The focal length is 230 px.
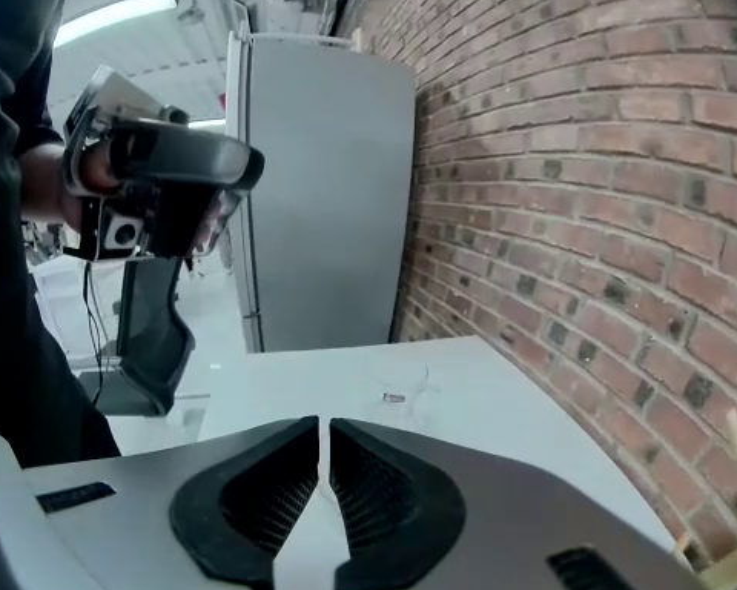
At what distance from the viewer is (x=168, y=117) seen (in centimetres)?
11.7

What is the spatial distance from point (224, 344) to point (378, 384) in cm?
147.6

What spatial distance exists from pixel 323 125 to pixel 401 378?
2.149 feet

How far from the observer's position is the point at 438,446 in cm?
7.8

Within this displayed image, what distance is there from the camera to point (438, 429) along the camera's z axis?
0.319 metres

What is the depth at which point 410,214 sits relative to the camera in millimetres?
852

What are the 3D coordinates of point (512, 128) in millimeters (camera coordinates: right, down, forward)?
(326, -359, 428)

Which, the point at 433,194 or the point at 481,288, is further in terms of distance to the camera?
the point at 433,194

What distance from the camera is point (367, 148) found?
625 mm

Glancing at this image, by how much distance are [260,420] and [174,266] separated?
2.332ft

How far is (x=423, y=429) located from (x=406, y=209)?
0.640 metres

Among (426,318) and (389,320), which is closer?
(426,318)

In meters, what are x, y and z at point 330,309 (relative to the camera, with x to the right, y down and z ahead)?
(-0.124, 0.049, 0.769)

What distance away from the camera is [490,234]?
1.766 ft

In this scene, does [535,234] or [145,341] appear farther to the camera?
[145,341]

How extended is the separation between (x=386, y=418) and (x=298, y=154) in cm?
64.5

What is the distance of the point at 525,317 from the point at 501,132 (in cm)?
40.8

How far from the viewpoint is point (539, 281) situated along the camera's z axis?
1.404 feet

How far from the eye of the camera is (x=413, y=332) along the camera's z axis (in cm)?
87.6

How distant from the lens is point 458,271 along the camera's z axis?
652 millimetres

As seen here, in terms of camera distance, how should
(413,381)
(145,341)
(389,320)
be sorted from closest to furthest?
(413,381)
(145,341)
(389,320)

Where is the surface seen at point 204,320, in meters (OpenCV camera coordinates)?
(-1.363, 0.207, 1.644)

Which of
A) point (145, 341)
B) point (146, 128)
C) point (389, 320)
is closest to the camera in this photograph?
point (146, 128)
